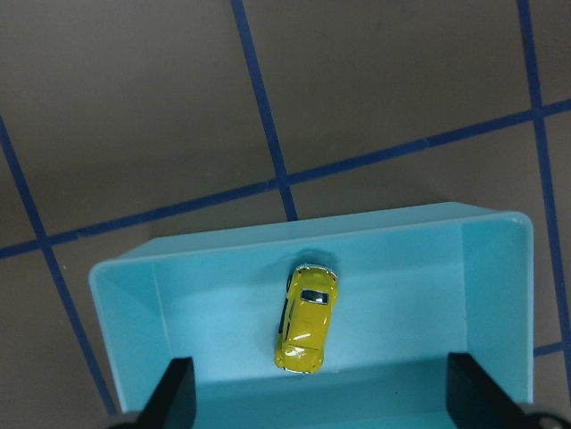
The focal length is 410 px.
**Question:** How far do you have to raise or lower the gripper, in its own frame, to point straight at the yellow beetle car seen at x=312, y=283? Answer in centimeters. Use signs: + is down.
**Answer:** 2.1

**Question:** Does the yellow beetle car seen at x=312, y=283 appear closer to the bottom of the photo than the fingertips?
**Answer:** no

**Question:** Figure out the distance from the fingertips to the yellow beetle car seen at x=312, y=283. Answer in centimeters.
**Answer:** 20.4

